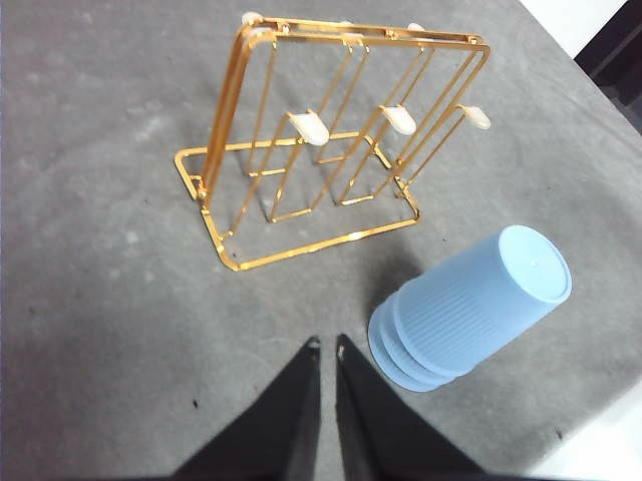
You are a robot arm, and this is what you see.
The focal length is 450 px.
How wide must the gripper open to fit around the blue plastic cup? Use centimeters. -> 6.6 cm
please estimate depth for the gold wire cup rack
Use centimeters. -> 54.7 cm
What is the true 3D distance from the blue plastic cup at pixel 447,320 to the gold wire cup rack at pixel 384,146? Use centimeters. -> 29.9 cm
